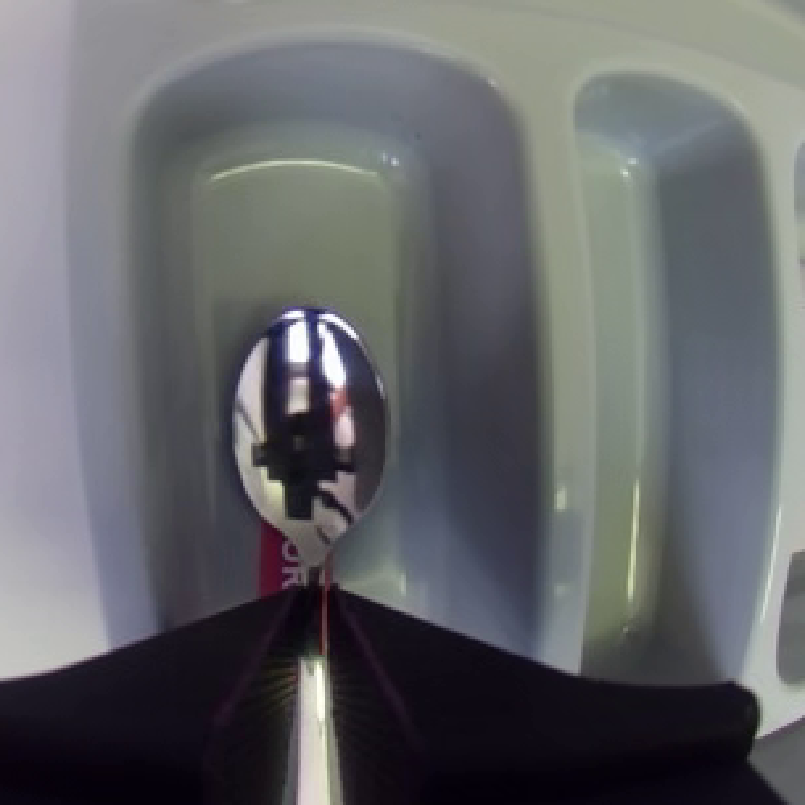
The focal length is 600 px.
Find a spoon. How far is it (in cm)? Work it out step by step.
Pixel: (307, 391)
Edges: (233, 446), (384, 446)
Span in pixels = 384 − 233 = 151 px
True span ≈ 2.6 cm
Depth = focal length × true span / span in pixels = 600 × 2.6 / 151 = 10.3 cm
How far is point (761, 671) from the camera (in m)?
0.093
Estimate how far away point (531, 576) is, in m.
0.086
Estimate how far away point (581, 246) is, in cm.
7.8
